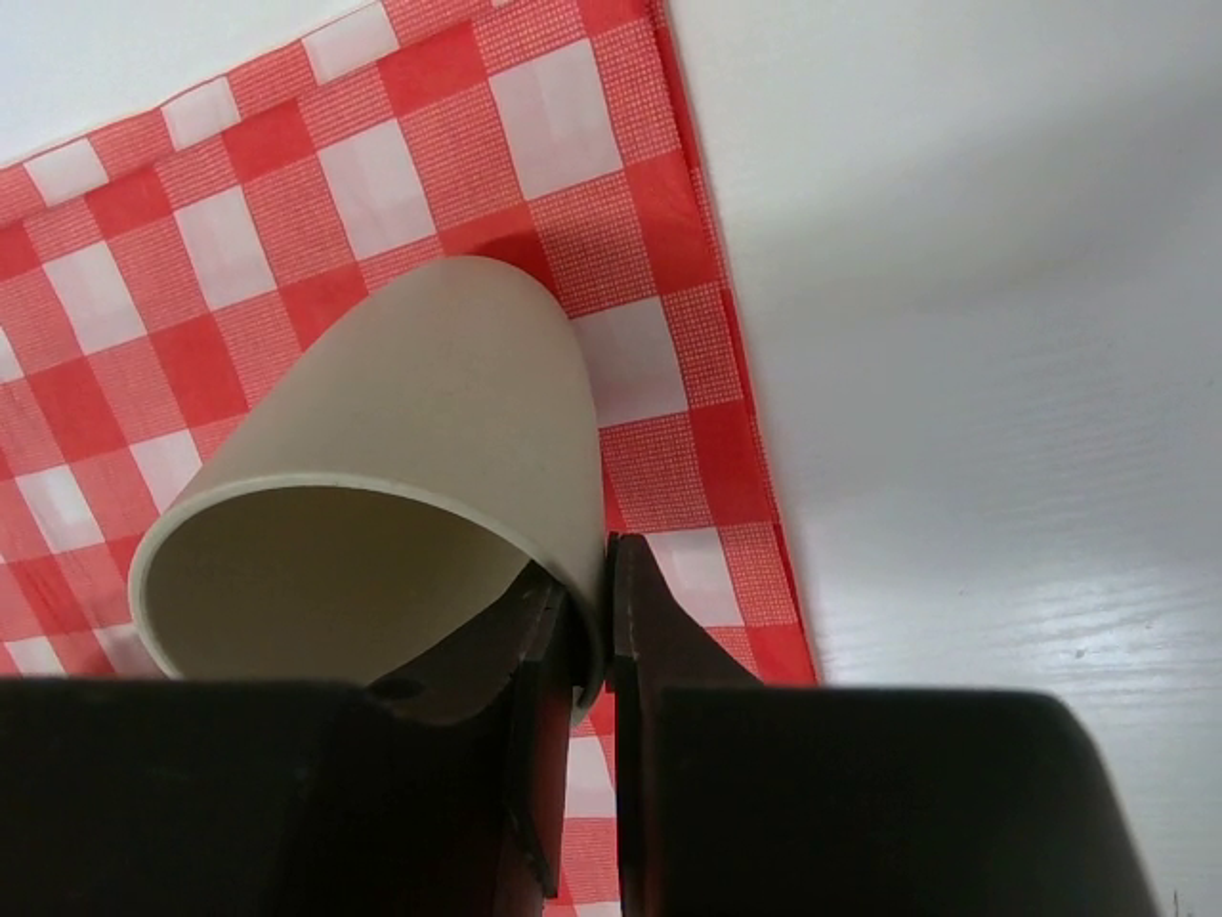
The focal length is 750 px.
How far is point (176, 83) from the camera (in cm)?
22.1
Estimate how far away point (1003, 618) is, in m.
0.198
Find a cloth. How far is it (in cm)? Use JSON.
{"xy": [172, 287], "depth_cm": 23.7}
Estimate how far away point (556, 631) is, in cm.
9.6
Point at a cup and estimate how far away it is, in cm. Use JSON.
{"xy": [382, 516], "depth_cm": 17.8}
